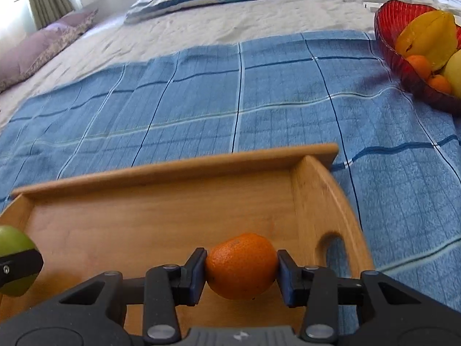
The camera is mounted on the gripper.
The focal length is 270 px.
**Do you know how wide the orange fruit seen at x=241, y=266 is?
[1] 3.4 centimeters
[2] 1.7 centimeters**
[1]

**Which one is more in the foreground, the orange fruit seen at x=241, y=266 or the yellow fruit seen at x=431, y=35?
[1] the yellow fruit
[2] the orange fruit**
[2]

